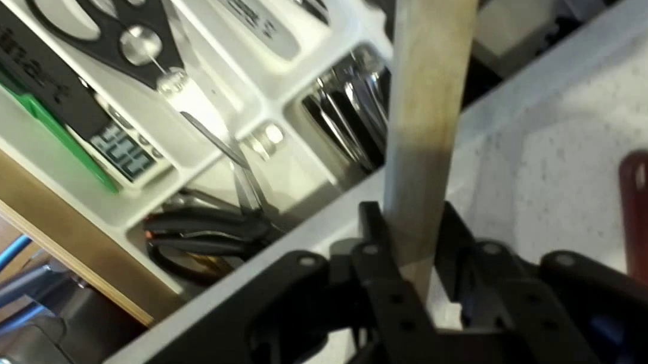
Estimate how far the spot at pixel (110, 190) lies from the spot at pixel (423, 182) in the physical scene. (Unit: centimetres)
34.5cm

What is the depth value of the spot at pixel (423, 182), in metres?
0.140m

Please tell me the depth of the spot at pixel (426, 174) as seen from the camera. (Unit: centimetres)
13.9cm

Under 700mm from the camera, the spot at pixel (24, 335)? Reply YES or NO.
YES

